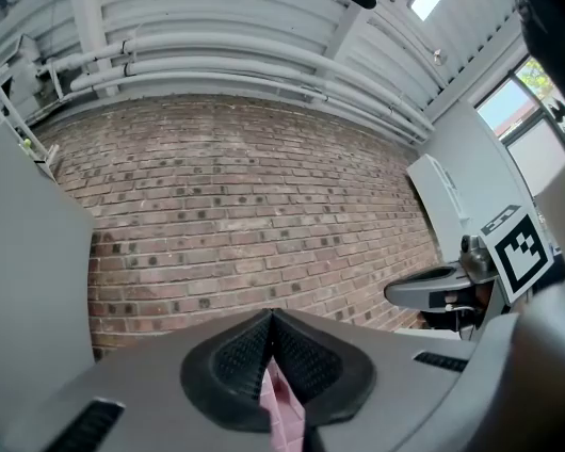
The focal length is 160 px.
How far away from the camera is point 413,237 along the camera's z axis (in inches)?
42.76

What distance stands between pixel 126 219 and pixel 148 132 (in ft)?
1.796

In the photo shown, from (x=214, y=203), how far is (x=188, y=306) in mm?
428

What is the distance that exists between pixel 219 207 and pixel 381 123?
1970 mm

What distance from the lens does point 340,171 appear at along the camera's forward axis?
103.6 cm

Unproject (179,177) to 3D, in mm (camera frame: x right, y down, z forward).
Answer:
(-469, -227, 640)

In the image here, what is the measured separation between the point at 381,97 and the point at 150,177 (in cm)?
199.7

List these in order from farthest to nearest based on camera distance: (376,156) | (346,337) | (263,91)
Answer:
(376,156) → (263,91) → (346,337)

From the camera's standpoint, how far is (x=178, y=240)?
1.798 ft

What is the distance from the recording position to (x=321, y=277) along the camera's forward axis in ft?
2.287

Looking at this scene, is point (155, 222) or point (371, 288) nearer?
point (155, 222)

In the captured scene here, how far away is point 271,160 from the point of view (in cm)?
85.8

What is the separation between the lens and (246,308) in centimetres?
54.6

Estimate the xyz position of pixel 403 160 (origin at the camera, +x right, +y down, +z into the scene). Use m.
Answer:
(1.429, -0.770, 1.604)

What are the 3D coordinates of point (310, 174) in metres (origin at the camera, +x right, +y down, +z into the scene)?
(0.167, -0.303, 0.919)

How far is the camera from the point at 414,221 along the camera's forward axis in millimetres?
1178

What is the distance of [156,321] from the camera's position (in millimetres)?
415

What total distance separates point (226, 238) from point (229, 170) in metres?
0.352

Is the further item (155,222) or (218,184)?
(218,184)

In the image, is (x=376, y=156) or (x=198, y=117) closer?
(x=198, y=117)

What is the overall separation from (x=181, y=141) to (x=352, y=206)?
104.3 cm

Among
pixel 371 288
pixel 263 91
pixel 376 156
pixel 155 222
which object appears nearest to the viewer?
pixel 155 222

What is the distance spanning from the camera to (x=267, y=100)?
1126 mm
